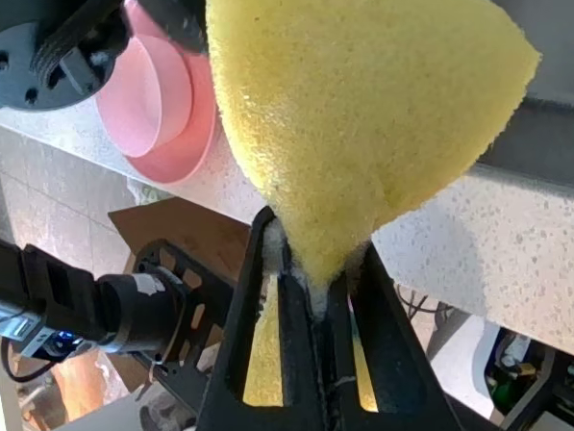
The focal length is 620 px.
does the surface at (573, 288) sit closer to the lens than the surface at (502, 378) does
=> Yes.
How far apart are the surface at (414, 275) and the surface at (571, 312) in real space, point to point? Roughly is fine.
=> Around 11 cm.
Pick the farther one: the surface at (195, 152) or the surface at (414, 275).
=> The surface at (195, 152).
What's the range from the camera to the surface at (79, 333)? Roughly is fine.
=> Around 59 cm.
